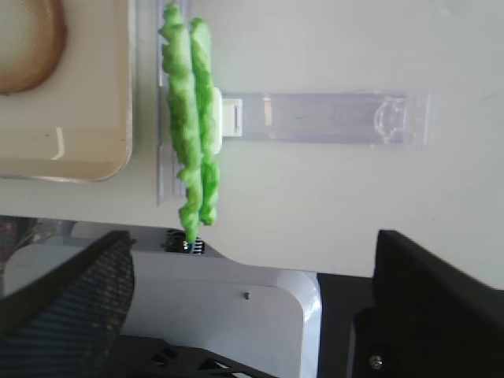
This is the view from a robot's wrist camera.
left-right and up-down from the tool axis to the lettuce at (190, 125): 2.5 cm to the left / 3.1 cm up
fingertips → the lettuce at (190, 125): 6.1 cm
